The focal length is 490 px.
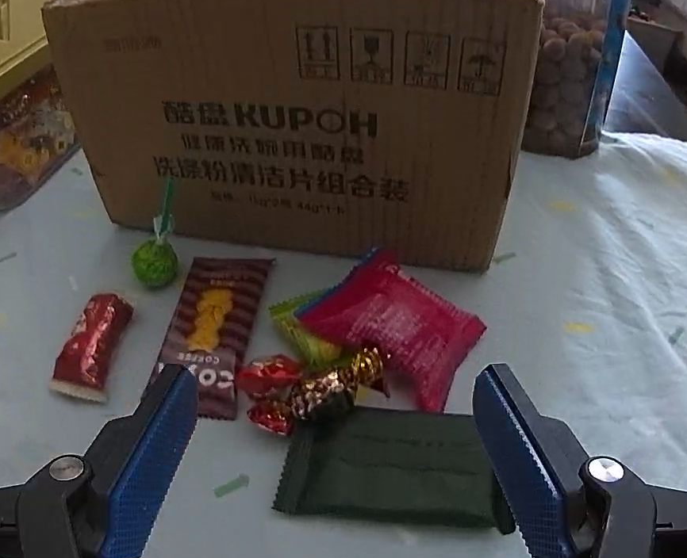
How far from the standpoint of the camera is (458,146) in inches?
7.84

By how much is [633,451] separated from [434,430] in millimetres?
95

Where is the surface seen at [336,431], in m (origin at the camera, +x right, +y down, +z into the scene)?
(-0.003, 0.063, 0.194)

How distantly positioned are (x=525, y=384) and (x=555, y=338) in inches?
1.27

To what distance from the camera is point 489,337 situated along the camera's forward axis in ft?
0.759

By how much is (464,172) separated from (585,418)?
12.6 centimetres

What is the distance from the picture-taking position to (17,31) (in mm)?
271

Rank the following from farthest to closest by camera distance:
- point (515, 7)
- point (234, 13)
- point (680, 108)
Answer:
point (680, 108), point (234, 13), point (515, 7)

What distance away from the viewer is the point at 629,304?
23.8cm

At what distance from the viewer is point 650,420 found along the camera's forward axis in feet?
0.628

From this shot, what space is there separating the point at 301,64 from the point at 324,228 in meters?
0.093

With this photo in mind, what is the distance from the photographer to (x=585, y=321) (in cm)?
23.4

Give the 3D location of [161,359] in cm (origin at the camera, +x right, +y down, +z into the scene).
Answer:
(-8.6, 3.9, 22.0)

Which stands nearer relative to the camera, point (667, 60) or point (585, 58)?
point (585, 58)

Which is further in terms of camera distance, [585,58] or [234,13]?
[585,58]

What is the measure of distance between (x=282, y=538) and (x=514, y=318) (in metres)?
0.153

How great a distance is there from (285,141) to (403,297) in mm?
88

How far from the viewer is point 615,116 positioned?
38.8cm

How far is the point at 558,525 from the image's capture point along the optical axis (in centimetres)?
6.7

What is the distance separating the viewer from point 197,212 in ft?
0.867

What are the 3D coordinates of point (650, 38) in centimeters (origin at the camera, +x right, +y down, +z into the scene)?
(100.5, -75.4, 121.5)

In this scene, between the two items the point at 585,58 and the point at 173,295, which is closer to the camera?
the point at 173,295

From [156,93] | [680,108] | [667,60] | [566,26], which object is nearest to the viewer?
[156,93]
